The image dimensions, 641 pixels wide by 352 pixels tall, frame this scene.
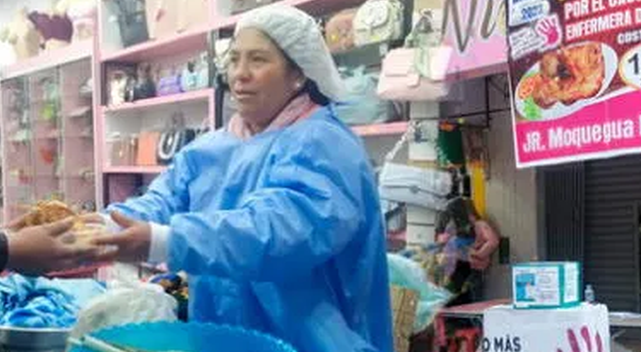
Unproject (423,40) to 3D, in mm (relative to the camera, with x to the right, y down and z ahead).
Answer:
(625, -825, 4729)

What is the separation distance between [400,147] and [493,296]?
203 cm

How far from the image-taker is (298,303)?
1.57 m

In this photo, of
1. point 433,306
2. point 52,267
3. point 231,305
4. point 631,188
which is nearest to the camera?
point 52,267

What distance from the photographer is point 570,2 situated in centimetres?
428

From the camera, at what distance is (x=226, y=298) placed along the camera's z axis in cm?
164

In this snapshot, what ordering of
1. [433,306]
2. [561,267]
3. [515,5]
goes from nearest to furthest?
[433,306]
[561,267]
[515,5]

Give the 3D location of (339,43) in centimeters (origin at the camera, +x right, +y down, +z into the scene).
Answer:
(12, -85, 500)

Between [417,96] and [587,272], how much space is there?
297 cm

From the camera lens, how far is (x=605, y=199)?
6.53 m

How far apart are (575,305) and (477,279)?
2.68m

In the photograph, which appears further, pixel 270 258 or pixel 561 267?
pixel 561 267

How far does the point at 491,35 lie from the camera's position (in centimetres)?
466

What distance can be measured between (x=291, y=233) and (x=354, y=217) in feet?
0.53

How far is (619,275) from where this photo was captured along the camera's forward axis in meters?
6.50

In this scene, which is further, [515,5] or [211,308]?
[515,5]

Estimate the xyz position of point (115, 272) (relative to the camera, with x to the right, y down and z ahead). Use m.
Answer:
(-0.83, 0.39, 3.16)

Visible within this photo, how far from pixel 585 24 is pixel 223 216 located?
3.41 m

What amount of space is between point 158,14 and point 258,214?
5.48 m

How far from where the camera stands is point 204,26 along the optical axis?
5.97 metres

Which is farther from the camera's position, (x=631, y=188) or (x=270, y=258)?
(x=631, y=188)

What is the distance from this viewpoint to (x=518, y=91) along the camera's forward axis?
14.8ft

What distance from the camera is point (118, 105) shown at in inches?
272
